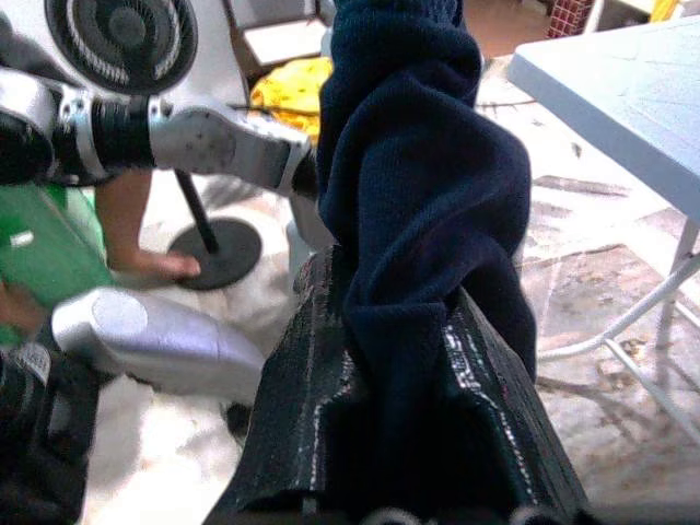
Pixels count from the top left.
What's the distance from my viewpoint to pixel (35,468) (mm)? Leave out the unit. 322
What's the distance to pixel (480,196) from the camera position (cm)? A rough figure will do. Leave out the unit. 7
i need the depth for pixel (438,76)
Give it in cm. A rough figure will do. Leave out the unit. 7
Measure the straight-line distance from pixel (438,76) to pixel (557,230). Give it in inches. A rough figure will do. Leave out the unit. 55
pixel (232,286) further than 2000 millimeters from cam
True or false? false
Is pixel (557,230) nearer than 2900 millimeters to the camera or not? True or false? true
